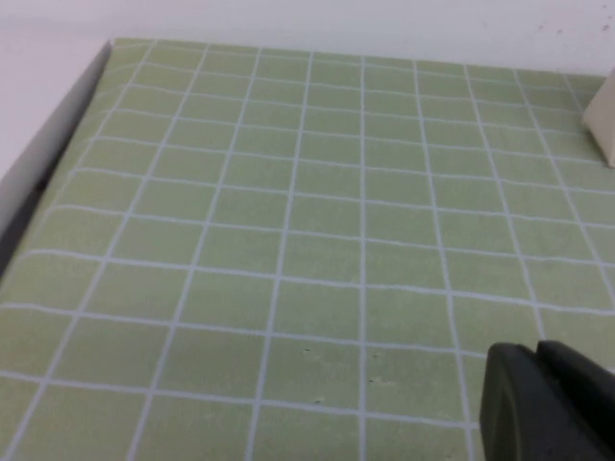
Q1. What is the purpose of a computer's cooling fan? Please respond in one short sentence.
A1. It moves air through the computer to carry heat away from its components.

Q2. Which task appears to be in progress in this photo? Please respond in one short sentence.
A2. No particular task is evident from this photo.

Q3. What is the Euclidean distance between the spot at pixel column 184, row 210 and the point seen at column 603, row 119?
A3. My estimate is 32.0 centimetres.

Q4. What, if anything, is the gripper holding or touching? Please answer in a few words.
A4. Nothing that can be seen.

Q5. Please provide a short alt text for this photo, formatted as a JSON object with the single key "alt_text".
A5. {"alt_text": "A green surface marked with a grid of pale lines, with dark gripper fingers at the lower right."}

